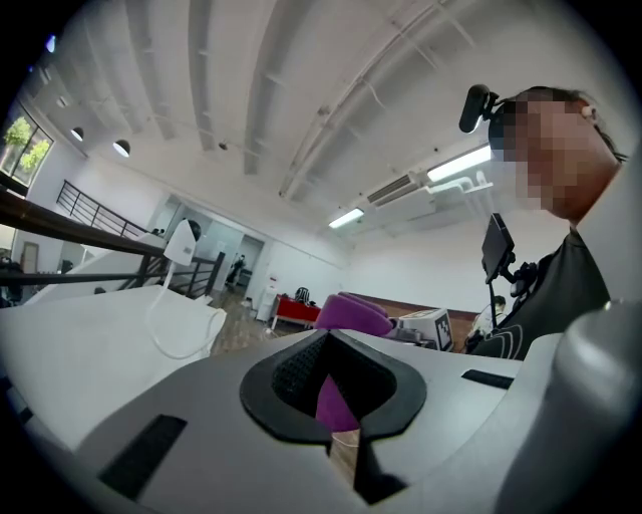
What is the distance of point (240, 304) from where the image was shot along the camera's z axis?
436.7 centimetres

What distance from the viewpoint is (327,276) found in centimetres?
496.2

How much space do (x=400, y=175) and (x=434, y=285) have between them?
91.31 inches

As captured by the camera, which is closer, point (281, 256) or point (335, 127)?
point (335, 127)

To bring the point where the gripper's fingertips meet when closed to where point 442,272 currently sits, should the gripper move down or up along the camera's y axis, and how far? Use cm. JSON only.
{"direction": "down", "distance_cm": 27.8}

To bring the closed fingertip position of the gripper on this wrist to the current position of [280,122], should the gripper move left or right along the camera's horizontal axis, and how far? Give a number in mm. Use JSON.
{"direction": "left", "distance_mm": 890}

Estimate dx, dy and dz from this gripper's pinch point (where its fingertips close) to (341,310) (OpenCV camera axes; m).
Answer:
(0.009, 0.003, 0.043)

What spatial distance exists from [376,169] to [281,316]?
3863mm

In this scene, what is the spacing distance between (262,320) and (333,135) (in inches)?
177.46

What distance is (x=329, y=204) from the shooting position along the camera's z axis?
14.012ft

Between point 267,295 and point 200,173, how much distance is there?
14.243ft

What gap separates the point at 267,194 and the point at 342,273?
3.628m

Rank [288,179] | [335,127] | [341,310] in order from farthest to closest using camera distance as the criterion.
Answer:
[288,179], [335,127], [341,310]

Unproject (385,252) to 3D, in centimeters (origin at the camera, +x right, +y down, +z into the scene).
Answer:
(170.4, -11.2, 415.0)

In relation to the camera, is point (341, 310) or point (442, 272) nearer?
point (341, 310)

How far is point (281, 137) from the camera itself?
8.705 ft

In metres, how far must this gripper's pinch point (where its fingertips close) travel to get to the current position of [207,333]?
0.887

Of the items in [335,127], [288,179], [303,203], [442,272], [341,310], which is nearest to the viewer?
[341,310]

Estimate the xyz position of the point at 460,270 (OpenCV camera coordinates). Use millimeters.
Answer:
(2604, 273, 2354)

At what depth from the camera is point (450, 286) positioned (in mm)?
2438

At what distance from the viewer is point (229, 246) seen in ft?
17.639

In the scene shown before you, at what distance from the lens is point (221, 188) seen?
12.667 feet

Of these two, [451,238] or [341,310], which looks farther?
[451,238]

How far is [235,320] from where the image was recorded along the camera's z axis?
3045mm

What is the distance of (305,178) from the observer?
3.519 meters

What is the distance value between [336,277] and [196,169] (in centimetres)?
583.5

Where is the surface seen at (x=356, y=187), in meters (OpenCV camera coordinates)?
(0.707, -1.590, 3.271)
